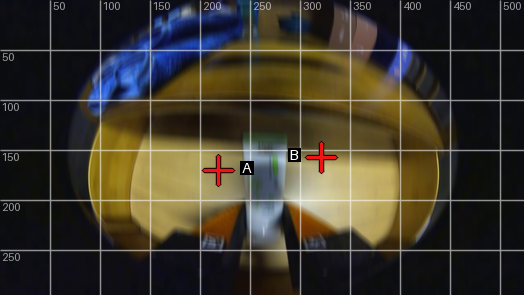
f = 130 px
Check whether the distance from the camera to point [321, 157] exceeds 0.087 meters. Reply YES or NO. YES
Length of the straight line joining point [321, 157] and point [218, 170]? ~0.141 meters
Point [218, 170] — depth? ~0.168 meters
